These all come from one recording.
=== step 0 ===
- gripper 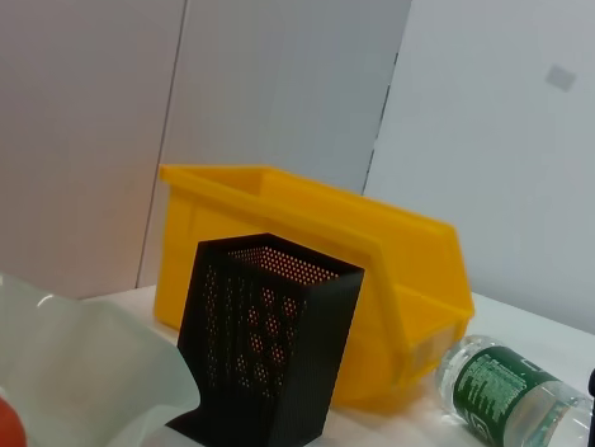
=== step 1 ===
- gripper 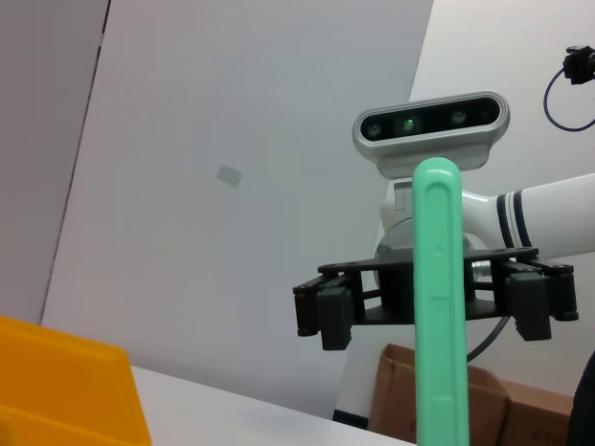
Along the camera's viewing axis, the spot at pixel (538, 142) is 2408 millimetres out.
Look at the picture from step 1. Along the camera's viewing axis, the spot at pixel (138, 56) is 759 millimetres out.
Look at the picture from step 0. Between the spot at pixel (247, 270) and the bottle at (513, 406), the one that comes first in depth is the spot at pixel (247, 270).
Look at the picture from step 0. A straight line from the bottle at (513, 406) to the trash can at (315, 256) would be 154 millimetres long.
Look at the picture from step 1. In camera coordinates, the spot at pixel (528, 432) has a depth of 2288 millimetres.
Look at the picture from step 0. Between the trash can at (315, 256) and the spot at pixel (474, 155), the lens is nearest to the trash can at (315, 256).
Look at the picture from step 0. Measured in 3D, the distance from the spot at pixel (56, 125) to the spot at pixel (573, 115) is 590 millimetres.
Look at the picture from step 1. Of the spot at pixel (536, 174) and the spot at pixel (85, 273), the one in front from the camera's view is the spot at pixel (85, 273).
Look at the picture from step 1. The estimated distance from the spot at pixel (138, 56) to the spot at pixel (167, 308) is 331 millimetres.
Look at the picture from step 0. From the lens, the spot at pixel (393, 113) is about 979 millimetres away.
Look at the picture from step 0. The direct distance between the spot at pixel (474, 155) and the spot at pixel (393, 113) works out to 117 millimetres.
